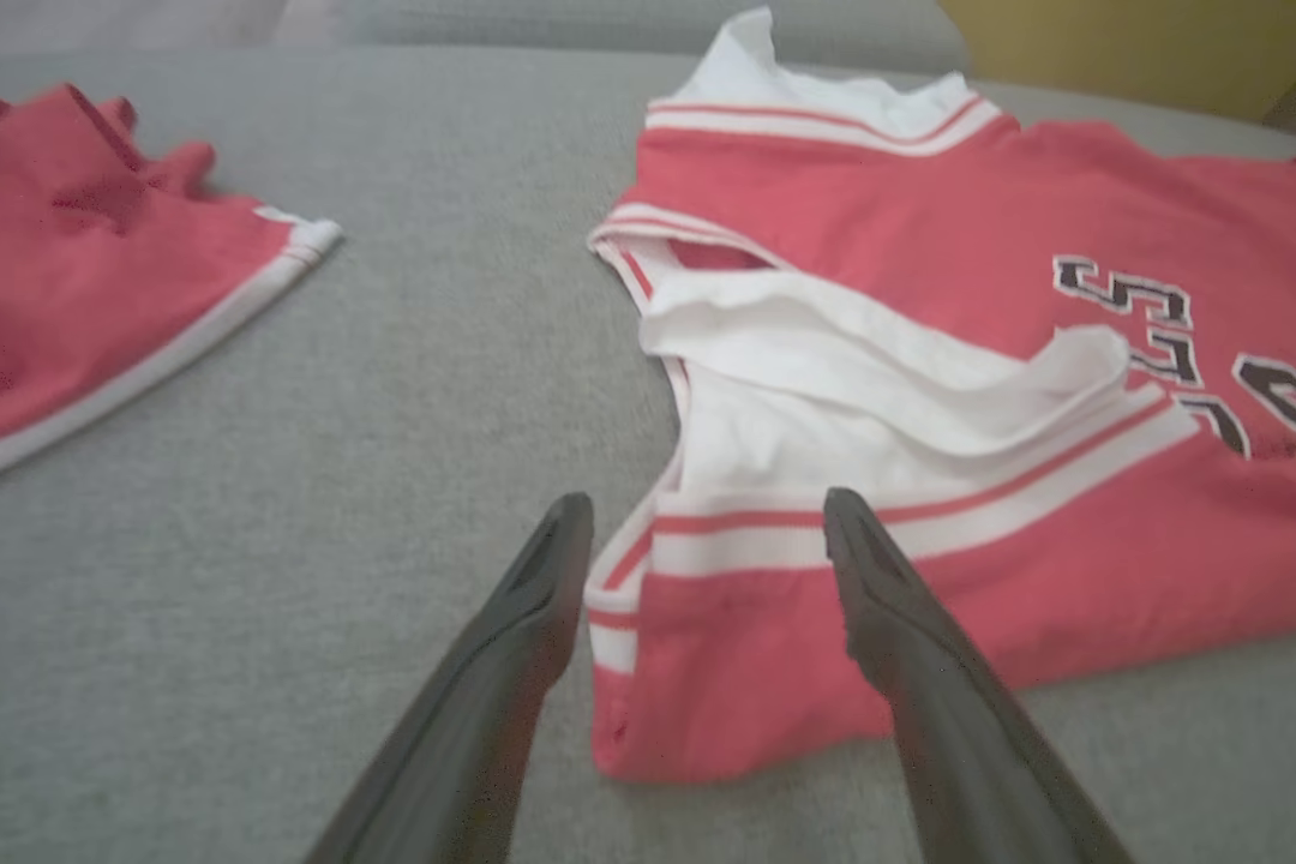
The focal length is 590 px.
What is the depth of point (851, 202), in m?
0.21
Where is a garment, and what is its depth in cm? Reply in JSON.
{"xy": [1108, 349], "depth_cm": 13.9}
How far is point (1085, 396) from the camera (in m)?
0.14
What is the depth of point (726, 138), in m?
0.22
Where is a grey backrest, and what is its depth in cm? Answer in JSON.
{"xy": [863, 34], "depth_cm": 48.5}
